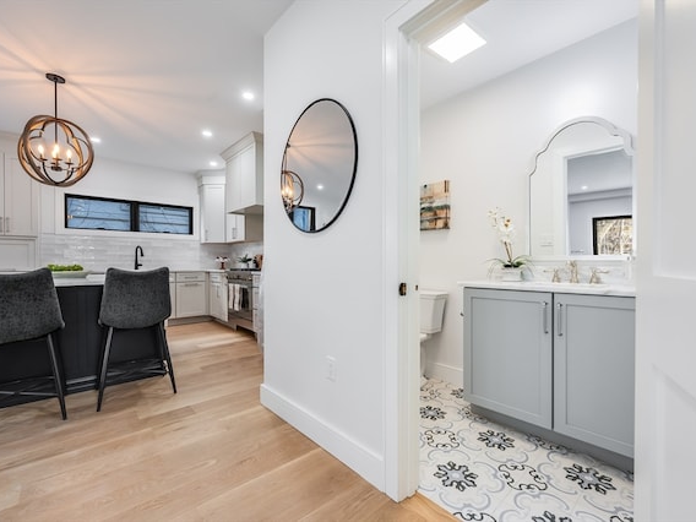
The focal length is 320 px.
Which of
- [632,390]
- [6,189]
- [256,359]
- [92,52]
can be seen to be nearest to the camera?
[632,390]

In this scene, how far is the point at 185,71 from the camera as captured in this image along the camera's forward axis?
2790mm

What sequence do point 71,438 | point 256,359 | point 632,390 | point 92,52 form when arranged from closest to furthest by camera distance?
point 632,390
point 71,438
point 92,52
point 256,359

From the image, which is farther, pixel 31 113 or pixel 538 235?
pixel 31 113

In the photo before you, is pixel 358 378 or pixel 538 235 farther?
pixel 538 235

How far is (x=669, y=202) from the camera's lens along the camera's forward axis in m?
0.52

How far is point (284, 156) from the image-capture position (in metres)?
2.08

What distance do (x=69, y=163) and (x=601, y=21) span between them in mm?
4040

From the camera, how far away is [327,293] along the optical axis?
1771mm

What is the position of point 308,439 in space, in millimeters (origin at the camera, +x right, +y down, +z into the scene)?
(-226, 1021, 1858)

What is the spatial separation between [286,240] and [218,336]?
295cm

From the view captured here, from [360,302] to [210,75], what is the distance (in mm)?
2555

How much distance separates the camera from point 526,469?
155 cm

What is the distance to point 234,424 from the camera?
2.04m

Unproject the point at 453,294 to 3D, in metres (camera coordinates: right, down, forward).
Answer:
(0.90, 0.28, 2.69)

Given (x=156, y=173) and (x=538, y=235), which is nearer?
(x=538, y=235)

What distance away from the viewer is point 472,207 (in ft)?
8.49

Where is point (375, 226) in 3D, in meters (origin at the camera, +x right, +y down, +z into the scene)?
(0.13, -0.16, 1.49)

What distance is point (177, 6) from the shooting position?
6.80ft

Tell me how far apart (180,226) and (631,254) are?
6.05 m

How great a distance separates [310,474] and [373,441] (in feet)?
1.14

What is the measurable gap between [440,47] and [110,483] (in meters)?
3.01

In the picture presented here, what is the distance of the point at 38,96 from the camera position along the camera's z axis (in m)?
3.22
